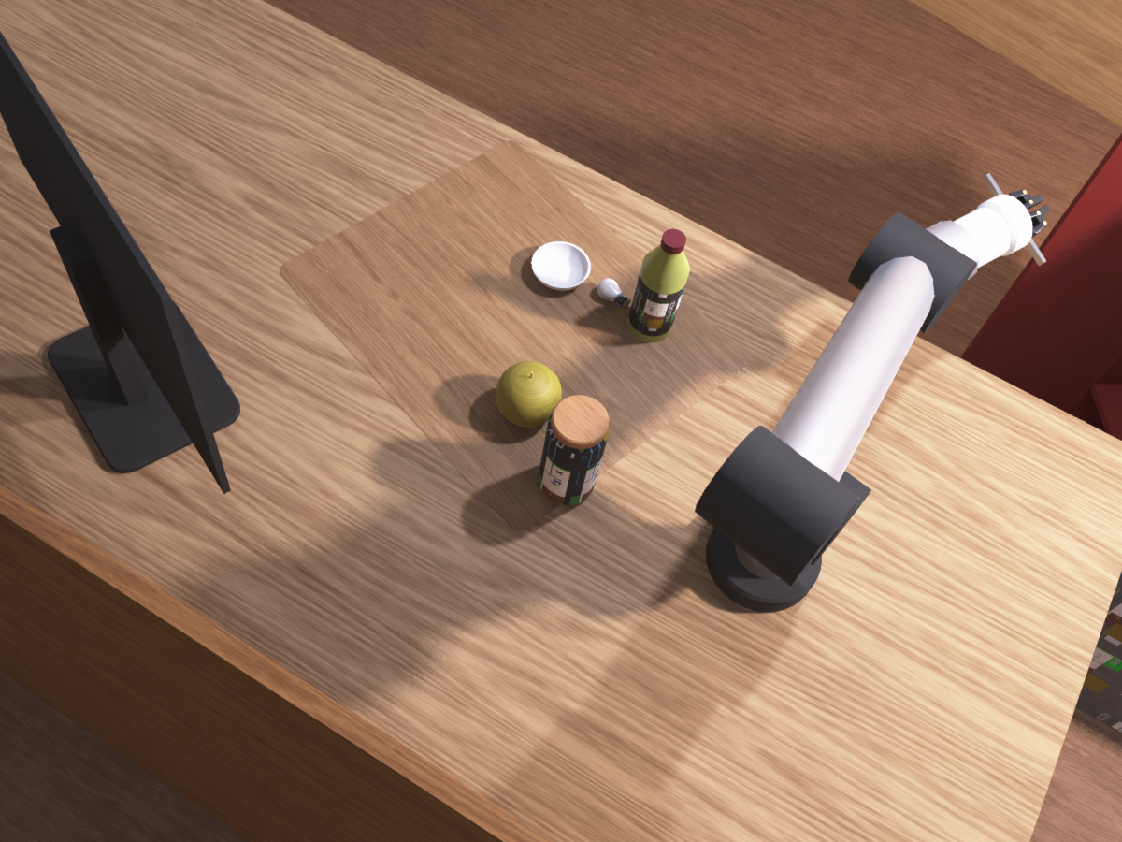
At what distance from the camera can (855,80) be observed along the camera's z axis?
3.22 meters

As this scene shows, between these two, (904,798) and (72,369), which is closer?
(904,798)

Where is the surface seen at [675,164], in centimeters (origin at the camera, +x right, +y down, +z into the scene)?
(30.2, -67.7, 297.1)

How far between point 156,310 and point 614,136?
7.254ft

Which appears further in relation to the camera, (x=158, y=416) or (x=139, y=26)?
(x=139, y=26)

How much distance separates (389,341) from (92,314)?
38.3 centimetres

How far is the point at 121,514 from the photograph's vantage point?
4.321 ft

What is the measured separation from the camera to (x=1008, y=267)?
2.91 m

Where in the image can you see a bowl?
(560, 266)

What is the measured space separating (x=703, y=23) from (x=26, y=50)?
6.853ft

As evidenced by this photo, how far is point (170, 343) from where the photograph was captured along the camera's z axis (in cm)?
97.4

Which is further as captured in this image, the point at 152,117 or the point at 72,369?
the point at 152,117

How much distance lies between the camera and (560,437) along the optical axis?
1261 millimetres

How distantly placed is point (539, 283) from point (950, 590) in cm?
66.8

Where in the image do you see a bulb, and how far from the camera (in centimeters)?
(612,293), 153.2 centimeters

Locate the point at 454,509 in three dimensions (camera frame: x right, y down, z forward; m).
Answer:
(-0.129, 0.107, 1.365)

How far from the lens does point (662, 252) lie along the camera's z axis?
139.9 centimetres

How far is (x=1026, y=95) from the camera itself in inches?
128.34

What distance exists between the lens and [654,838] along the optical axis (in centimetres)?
119.1
